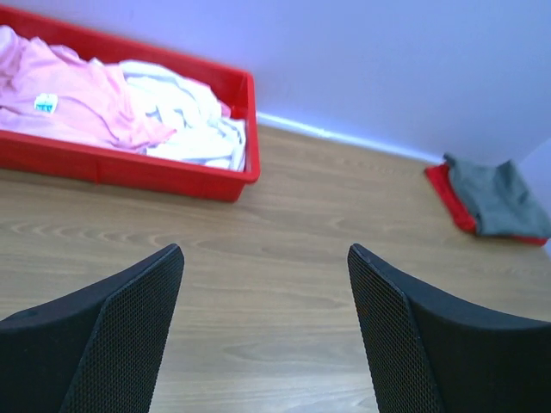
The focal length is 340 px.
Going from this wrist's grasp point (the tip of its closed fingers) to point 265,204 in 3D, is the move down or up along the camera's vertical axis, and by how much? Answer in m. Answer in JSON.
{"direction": "up", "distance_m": 0.029}

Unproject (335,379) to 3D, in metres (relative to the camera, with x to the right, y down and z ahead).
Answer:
(0.072, 0.212, 0.421)

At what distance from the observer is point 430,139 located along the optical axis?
2.689 ft

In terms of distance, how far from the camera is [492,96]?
0.74m

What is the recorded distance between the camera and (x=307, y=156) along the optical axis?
68.4 cm

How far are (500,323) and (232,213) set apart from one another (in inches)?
18.84

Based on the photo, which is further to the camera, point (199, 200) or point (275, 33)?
point (275, 33)

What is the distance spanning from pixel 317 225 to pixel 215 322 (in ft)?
0.79

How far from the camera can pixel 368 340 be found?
0.12 meters

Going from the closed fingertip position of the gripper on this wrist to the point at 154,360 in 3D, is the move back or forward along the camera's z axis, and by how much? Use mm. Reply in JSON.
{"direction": "back", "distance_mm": 31}

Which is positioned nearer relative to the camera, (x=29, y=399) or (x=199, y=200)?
(x=29, y=399)

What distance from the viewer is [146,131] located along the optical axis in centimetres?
52.0

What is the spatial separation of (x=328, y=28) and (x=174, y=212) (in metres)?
0.42

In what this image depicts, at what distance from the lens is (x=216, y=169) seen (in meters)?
0.46

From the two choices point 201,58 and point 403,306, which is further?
point 201,58

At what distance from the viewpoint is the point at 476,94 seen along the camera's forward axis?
72.8cm

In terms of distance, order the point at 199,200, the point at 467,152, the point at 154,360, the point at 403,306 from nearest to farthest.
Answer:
the point at 403,306 → the point at 154,360 → the point at 199,200 → the point at 467,152

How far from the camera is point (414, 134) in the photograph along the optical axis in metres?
0.80

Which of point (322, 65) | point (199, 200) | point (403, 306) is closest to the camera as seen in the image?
point (403, 306)

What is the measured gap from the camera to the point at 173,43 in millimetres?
606

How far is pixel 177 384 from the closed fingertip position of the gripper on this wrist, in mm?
289

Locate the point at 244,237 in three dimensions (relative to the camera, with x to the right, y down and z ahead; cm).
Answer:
(-4.9, 4.1, 50.8)

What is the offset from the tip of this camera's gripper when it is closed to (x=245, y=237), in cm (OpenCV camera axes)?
(-4.2, 2.2, 35.9)

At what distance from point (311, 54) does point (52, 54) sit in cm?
43.6

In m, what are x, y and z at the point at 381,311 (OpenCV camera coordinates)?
(0.033, 0.032, 0.105)

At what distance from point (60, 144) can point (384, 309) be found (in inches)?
17.44

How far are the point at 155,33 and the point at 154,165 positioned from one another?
0.30 metres
